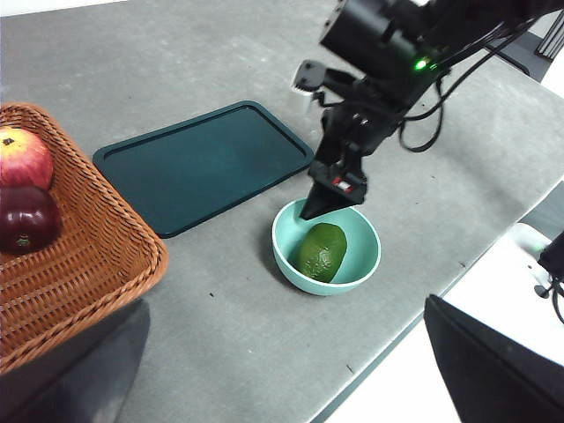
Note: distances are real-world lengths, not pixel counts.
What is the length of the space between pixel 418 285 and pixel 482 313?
0.082 metres

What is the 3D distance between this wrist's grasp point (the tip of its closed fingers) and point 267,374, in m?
0.286

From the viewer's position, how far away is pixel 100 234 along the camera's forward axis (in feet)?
1.360

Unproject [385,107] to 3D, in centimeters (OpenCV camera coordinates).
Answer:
(9.2, -10.0, 38.0)

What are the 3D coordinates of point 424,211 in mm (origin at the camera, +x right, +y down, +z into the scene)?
(192, -1, 568)

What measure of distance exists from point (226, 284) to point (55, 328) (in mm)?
168

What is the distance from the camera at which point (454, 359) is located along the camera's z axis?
0.104 m

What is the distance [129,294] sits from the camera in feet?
1.101

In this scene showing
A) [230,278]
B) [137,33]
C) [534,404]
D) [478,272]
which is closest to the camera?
[534,404]

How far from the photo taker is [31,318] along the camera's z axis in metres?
0.360

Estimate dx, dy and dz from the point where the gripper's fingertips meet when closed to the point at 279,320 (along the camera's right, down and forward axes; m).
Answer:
(-0.010, 0.084, 0.295)

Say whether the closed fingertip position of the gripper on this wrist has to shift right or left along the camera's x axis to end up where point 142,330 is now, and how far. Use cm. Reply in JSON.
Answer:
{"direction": "left", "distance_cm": 4.4}

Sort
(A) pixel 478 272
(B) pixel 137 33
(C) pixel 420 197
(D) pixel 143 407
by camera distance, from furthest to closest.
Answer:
(B) pixel 137 33 > (C) pixel 420 197 > (A) pixel 478 272 > (D) pixel 143 407

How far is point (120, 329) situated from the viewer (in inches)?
4.09

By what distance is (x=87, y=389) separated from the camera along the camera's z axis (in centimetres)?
9.2

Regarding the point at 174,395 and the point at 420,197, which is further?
the point at 420,197

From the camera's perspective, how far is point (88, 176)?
16.12 inches

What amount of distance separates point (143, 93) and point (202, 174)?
191 mm

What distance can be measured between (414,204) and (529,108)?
0.454 metres

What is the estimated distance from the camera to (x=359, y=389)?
1.289ft

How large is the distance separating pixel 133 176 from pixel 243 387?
0.286 metres

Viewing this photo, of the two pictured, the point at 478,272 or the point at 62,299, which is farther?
the point at 478,272

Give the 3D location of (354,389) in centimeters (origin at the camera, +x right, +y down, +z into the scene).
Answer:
(6.4, 17.4, 39.2)

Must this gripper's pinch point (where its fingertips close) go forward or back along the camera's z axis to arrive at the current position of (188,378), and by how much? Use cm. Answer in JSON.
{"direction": "forward", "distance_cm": 24.1}

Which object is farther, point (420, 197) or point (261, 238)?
point (420, 197)

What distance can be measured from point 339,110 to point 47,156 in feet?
1.004

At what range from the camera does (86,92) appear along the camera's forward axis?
589mm
